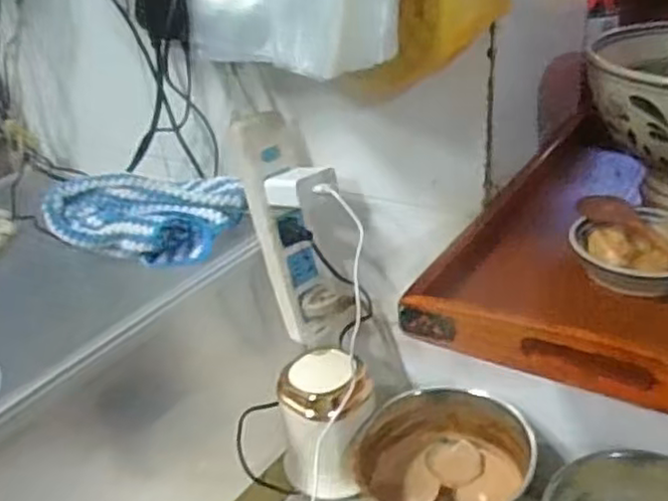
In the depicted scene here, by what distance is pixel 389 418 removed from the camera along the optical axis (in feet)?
2.342

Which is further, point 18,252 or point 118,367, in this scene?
point 118,367

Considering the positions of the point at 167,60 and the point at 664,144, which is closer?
the point at 664,144

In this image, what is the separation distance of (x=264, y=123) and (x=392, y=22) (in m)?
0.237

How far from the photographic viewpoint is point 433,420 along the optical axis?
0.774 m

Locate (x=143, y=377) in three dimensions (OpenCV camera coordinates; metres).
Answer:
(-0.242, 0.161, 0.881)

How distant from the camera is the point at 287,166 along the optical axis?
2.271ft

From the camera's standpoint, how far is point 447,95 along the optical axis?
62.8 centimetres

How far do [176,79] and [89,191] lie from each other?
0.495 ft

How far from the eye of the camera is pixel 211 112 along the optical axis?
0.775 metres

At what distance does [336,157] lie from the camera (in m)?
0.711

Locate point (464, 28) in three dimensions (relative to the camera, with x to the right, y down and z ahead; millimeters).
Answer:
(95, -161, 498)

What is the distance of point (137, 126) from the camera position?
3.018ft

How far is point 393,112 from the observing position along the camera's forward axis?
64.0 centimetres

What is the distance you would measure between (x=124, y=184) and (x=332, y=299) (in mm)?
254

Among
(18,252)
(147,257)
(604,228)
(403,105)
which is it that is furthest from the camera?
(18,252)

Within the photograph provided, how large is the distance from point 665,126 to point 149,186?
0.505 meters

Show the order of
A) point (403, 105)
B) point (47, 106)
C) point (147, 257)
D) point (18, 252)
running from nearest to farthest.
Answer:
1. point (403, 105)
2. point (147, 257)
3. point (18, 252)
4. point (47, 106)

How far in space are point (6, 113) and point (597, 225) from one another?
2.562 feet

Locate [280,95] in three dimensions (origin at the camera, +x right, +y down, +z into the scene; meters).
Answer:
(-0.054, -0.158, 0.709)

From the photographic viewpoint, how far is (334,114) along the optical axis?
69.5 cm

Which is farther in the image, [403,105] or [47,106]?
[47,106]

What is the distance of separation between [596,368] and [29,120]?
82.0cm
